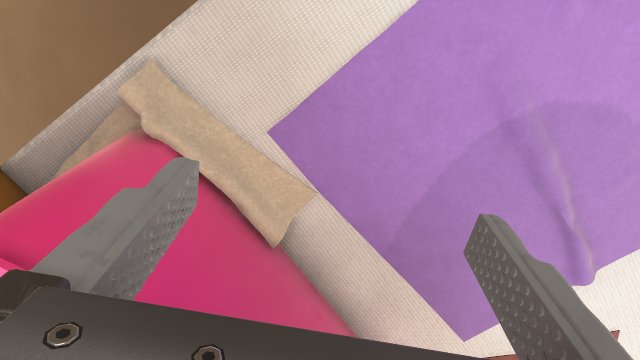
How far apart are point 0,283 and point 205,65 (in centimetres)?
29.2

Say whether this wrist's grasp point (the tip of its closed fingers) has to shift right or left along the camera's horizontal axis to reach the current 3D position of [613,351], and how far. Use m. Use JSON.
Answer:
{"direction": "right", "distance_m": 0.064}

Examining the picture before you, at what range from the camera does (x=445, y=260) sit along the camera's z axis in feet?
1.35

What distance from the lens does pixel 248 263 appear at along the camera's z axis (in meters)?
0.33

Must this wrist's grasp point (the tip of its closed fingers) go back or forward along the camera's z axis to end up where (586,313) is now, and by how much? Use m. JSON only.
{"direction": "back", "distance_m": 0.049}

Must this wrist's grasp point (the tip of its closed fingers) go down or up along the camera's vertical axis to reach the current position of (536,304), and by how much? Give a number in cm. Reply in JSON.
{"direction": "down", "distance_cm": 2.4}

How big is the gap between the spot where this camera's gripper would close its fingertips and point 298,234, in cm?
25.9

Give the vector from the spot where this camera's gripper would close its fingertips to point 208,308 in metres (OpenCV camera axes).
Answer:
(-0.083, 0.076, 0.109)

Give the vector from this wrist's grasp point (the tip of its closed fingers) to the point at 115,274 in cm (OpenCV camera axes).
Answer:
(-5.4, 1.0, -6.4)

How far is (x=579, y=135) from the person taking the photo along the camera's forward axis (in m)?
0.35

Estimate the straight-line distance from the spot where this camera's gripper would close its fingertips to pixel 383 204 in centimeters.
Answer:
24.1

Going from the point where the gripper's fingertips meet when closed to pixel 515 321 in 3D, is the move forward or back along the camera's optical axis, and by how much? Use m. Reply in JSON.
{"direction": "back", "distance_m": 0.036}

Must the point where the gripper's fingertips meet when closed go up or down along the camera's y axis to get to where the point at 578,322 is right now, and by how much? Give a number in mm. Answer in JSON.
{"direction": "down", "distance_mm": 25}

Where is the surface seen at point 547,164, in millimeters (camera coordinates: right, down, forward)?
(210, -14, 352)

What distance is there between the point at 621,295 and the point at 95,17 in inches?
49.13

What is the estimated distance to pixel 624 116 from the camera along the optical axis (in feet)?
1.12

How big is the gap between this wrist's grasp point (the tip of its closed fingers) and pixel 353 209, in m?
0.24

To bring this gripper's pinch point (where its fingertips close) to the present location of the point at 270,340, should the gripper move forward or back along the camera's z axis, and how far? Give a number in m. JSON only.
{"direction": "back", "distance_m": 0.092}

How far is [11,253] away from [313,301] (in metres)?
0.28

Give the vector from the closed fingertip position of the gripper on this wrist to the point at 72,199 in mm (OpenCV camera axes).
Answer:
(-151, 0, 70)
